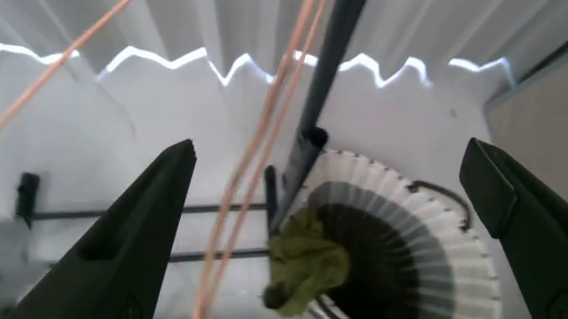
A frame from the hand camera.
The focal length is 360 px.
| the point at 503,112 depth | 4.1 feet |
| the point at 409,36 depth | 3.6 feet |
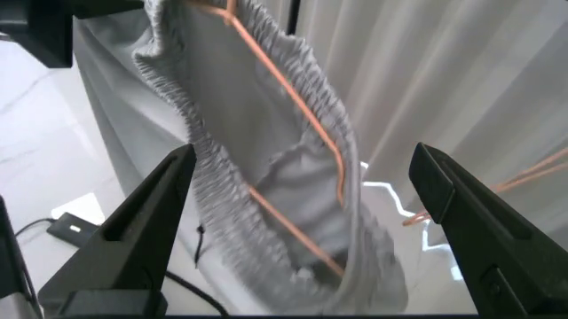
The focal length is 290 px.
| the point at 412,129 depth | 4.0 feet |
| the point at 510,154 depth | 3.1 feet |
